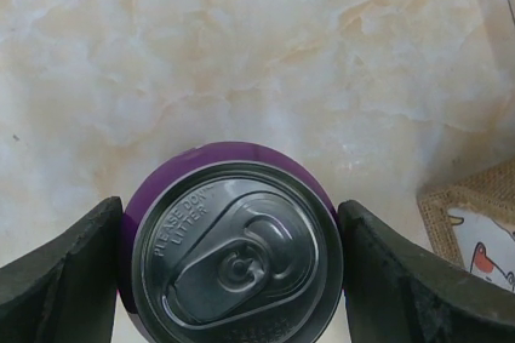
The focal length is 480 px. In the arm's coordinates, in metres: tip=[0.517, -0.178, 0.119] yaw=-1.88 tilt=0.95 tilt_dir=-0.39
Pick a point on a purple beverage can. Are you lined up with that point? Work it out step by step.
Purple beverage can: pixel (232, 275)
Spot straight below the gripper: (234, 213)
Offset right in the picture ~ -0.003 m
Offset up in the picture ~ -0.014 m
Picture right, in the arm's axes = (cos(yaw), sin(yaw)) = (cos(-1.88), sin(-1.88)) = (-0.304, -0.953)
Picture up, in the arm's axes = (-sin(yaw), cos(yaw)) = (0.953, -0.304)
Move = offset right * picture right + offset up * picture up = -0.003 * (-0.304, -0.953) + (-0.014) * (0.953, -0.304) = (-0.012, 0.007) m
Goal = tip + move = (0.517, -0.178) + (-0.012, 0.007) = (0.505, -0.171) m
Distance to move = sqrt((-0.012)**2 + 0.007**2) = 0.014 m
Lined up (within 0.02 m)? 0.014 < 0.02, so yes
